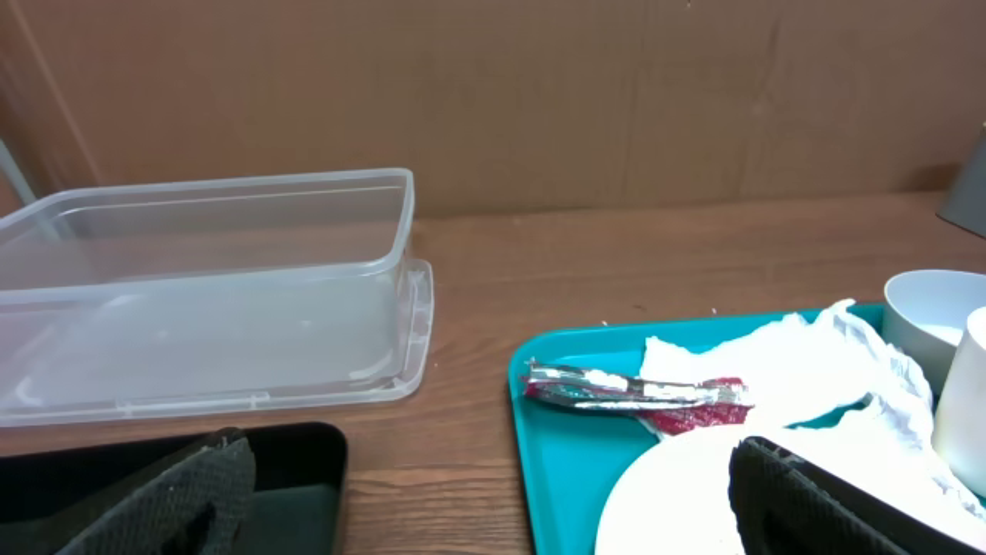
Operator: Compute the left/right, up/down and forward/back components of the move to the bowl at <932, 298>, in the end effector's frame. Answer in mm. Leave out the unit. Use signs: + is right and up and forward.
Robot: 322, -101, 251
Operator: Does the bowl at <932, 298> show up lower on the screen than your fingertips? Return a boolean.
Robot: False
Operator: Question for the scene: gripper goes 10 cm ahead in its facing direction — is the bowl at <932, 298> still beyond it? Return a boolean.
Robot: True
